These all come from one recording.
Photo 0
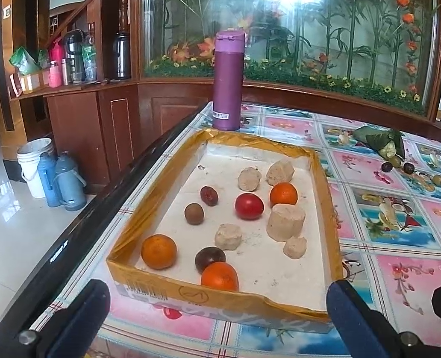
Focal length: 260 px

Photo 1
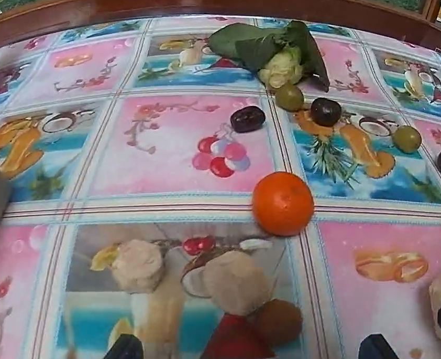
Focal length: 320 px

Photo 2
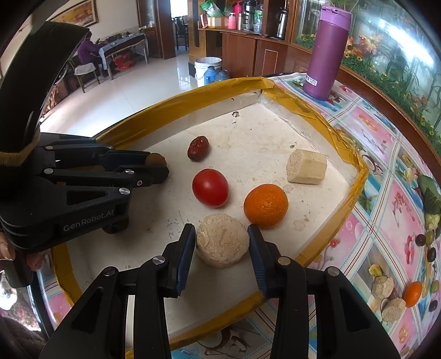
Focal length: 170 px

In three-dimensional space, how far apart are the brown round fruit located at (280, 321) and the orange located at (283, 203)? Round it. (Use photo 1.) 0.06 metres.
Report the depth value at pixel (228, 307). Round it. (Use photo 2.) 0.10 metres.
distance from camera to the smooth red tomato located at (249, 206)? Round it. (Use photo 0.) 0.29 metres.
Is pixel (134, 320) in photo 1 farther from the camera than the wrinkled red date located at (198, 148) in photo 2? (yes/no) No.
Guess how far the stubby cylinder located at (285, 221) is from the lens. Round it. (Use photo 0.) 0.26 metres.
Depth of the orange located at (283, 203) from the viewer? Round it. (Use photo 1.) 0.16 metres.
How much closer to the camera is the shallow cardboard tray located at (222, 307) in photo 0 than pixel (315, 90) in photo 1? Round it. 0.15 metres.
